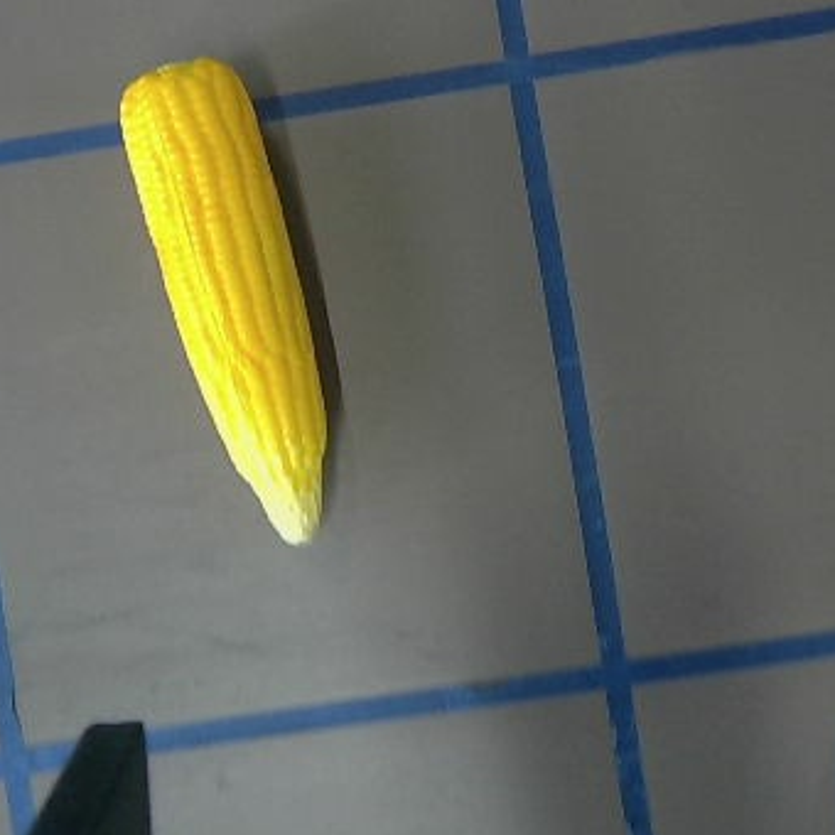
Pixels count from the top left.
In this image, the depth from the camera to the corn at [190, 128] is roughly 41.1 centimeters.
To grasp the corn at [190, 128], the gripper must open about 4.7 centimeters.
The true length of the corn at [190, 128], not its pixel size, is 18.5 centimeters.
